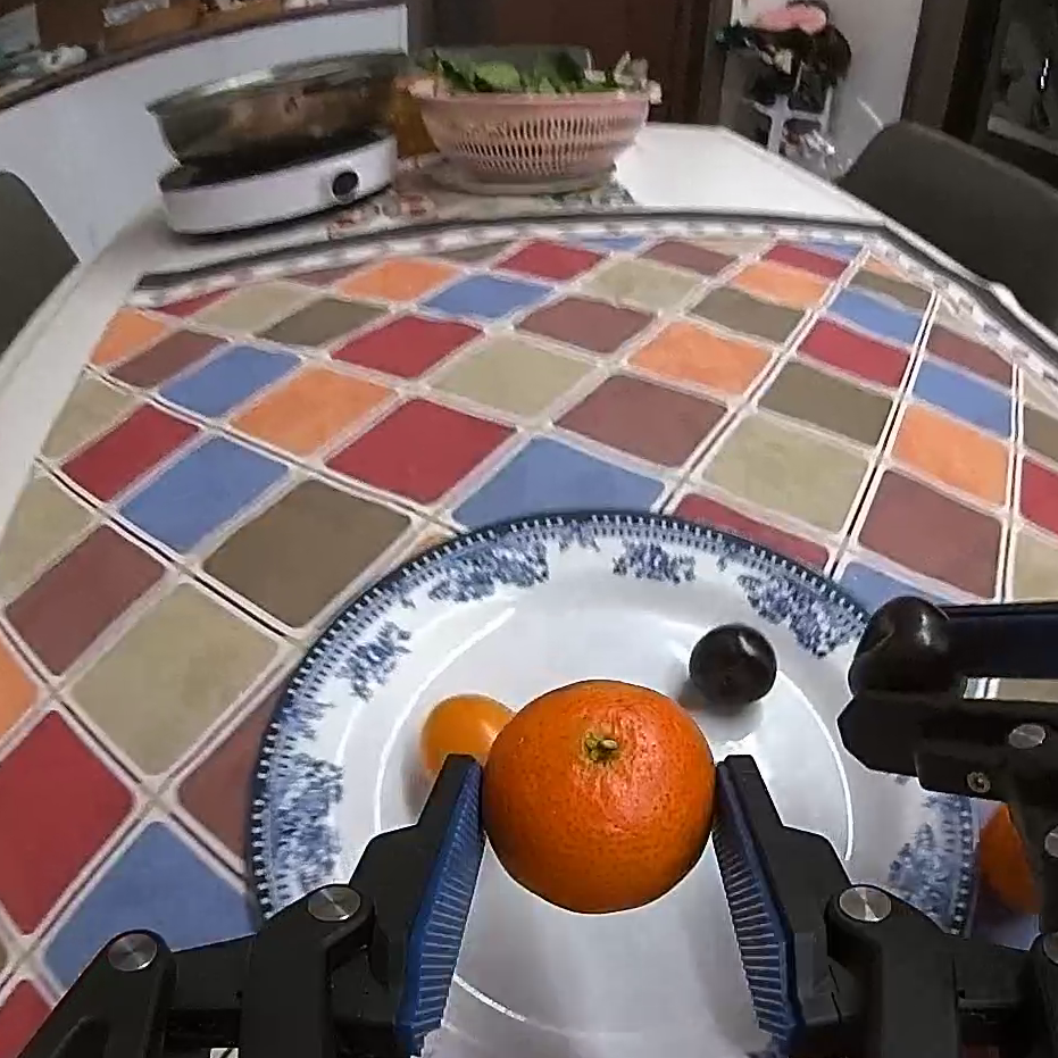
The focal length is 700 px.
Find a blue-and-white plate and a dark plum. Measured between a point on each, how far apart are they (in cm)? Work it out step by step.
Blue-and-white plate: pixel (584, 539), depth ~ 25.8 cm
Dark plum: pixel (732, 664), depth ~ 21.2 cm
Difference in the image plane ~ 6.3 cm
Depth difference = 25.8 - 21.2 = 4.6 cm
Distance = sqrt(difference in the image plane**2 + depth difference**2) = sqrt(6.3**2 + 4.6**2) = 7.8 cm
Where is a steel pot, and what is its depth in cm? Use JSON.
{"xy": [284, 110], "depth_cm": 44.5}
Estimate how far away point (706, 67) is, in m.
1.707
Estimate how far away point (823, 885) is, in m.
0.079
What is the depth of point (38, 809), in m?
0.177
